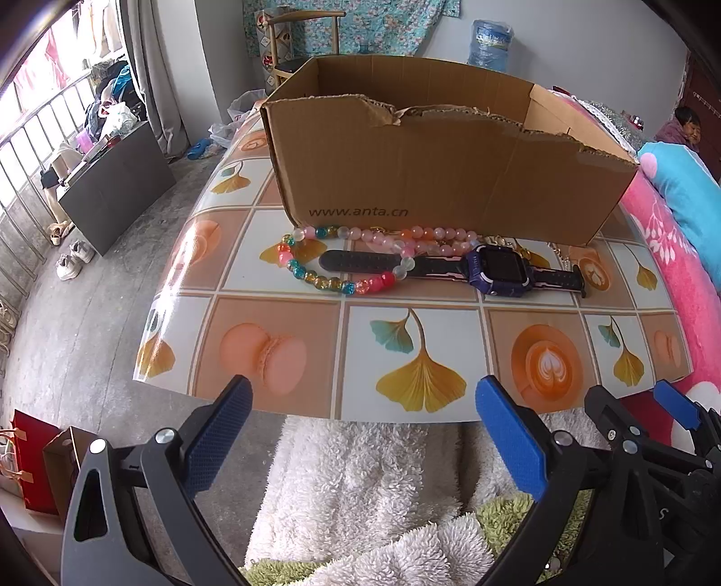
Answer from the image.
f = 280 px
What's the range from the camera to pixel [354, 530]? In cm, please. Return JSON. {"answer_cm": 13.5}
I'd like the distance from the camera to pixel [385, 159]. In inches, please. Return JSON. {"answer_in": 6.4}
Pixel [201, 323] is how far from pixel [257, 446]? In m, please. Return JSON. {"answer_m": 0.507}
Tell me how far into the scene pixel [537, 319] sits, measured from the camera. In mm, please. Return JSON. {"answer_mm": 178}
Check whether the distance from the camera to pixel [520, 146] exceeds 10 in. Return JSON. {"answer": false}
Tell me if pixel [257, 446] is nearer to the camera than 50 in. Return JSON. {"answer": true}
